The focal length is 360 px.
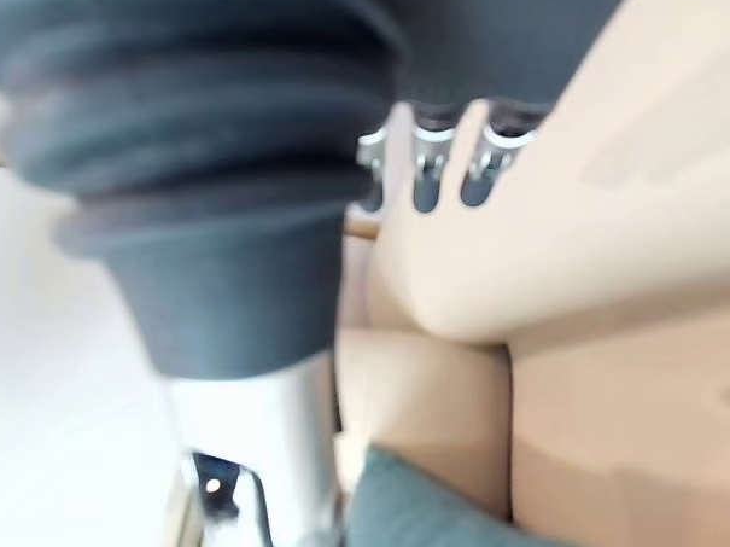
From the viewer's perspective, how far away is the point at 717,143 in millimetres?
128

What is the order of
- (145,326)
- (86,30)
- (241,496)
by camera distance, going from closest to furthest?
(86,30) → (145,326) → (241,496)

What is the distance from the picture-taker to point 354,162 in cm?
6.0

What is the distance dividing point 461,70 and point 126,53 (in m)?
0.050

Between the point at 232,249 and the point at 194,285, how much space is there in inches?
0.44

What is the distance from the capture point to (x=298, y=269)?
7.2 centimetres

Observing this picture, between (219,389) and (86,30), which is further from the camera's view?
(219,389)

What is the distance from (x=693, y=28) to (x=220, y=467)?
7.95 inches

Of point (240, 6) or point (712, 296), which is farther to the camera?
point (712, 296)

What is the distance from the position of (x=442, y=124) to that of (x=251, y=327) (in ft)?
0.278

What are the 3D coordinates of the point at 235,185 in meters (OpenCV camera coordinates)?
(-0.020, -0.013, 0.057)

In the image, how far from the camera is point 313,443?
0.312ft

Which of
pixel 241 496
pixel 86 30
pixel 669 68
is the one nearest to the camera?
pixel 86 30

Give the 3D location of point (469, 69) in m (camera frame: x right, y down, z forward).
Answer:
(0.018, -0.035, 0.064)

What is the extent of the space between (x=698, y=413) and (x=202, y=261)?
207 mm

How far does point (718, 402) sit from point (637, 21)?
15.5 cm

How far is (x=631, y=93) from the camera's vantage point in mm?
147

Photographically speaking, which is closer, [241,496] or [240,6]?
[240,6]

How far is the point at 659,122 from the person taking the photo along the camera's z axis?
141mm

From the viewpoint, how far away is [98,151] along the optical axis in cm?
5.2

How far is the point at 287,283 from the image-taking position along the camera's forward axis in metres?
0.072

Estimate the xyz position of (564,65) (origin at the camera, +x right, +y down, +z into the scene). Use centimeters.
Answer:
(3.3, -3.5, 6.3)

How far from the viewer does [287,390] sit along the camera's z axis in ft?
0.269
